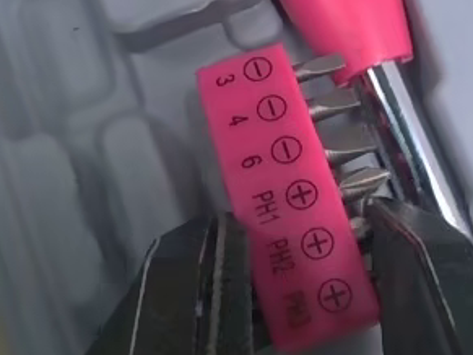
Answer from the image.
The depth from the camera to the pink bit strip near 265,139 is 9.8 cm.
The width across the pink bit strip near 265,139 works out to 1.6 cm.
